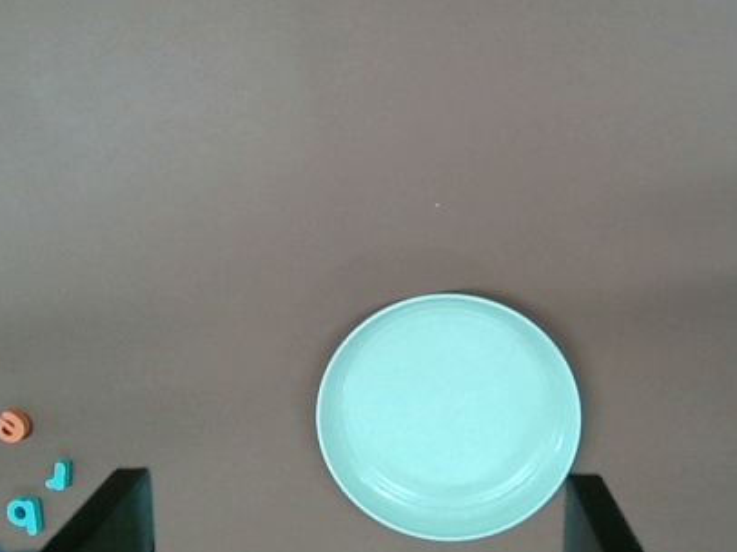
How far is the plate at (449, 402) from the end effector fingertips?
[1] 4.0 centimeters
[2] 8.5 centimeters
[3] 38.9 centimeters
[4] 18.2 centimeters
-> [3]
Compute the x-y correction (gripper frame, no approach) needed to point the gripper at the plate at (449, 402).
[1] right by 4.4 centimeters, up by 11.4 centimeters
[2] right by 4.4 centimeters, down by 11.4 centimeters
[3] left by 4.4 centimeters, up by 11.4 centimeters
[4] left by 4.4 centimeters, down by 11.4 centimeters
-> [2]
